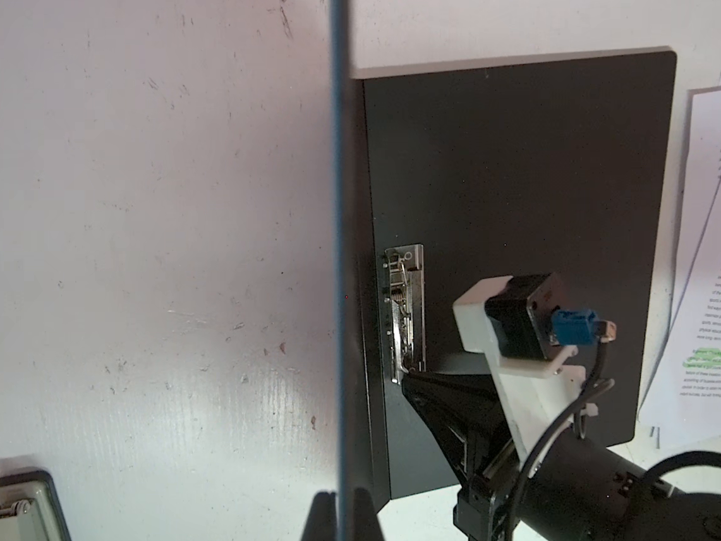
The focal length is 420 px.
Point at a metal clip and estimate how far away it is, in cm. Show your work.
Location: (405, 258)
Edge pixels: (403, 247), (406, 370)
Apparent size = √((406 - 403)² + (370 - 247)²) = 123 px
Physical size ≈ 9.0 cm
Depth = focal length · physical size / apparent size = 420 · 9.0 / 123 = 30.7 cm
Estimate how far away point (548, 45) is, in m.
0.29
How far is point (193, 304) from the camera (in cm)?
28.6
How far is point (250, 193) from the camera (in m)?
0.28
